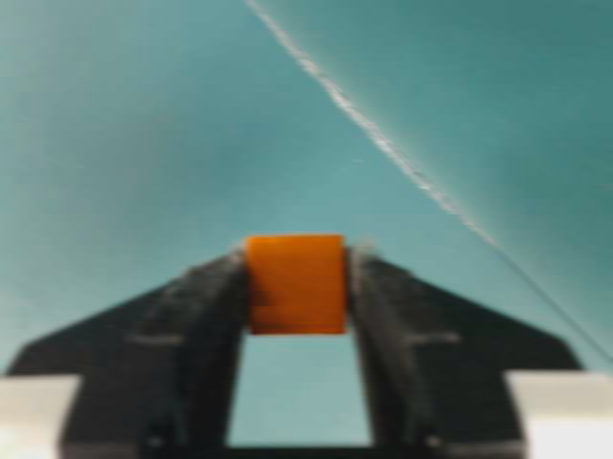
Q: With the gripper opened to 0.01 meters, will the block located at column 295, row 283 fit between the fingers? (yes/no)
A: no
